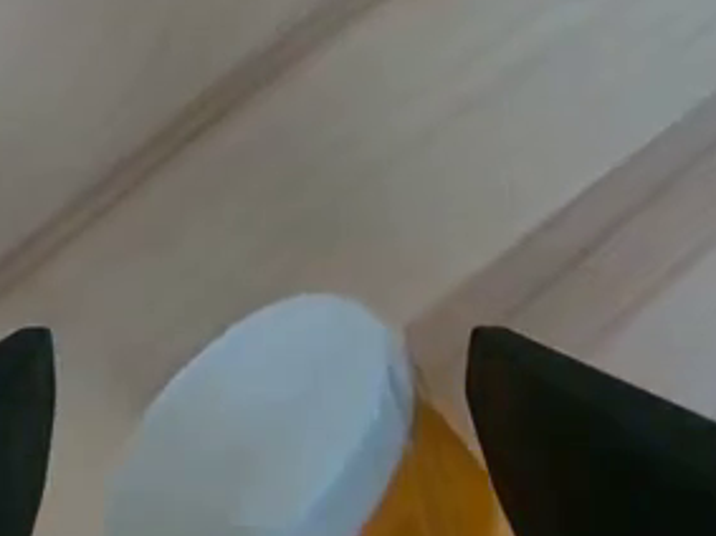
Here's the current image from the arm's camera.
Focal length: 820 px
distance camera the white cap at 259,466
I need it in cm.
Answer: 10.1 cm
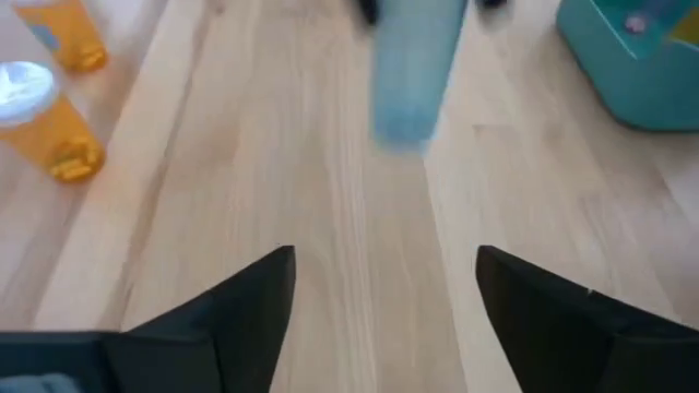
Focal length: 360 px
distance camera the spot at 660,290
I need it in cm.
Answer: 22.3 cm
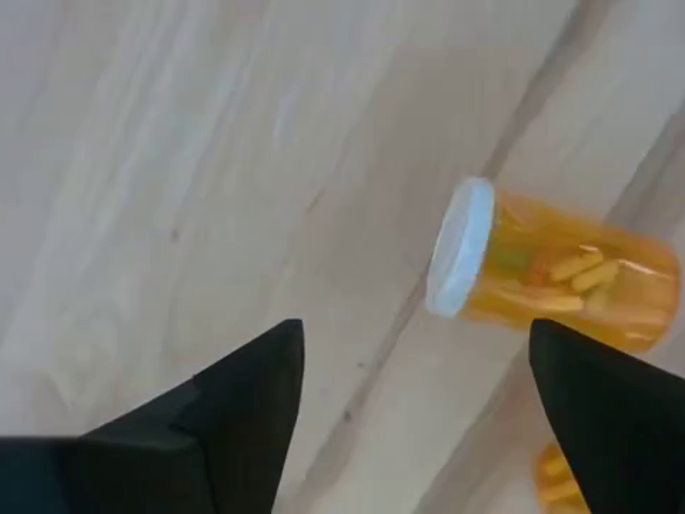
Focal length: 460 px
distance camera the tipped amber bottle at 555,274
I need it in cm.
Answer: 13.3 cm
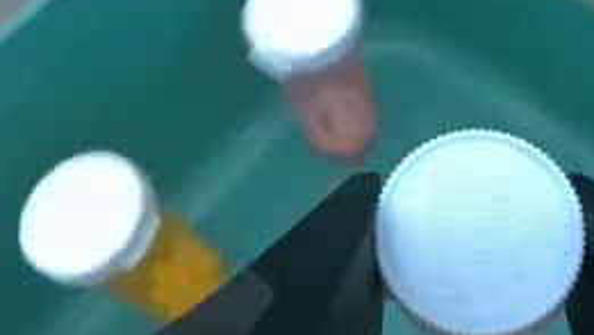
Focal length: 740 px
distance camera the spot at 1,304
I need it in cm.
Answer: 19.8 cm
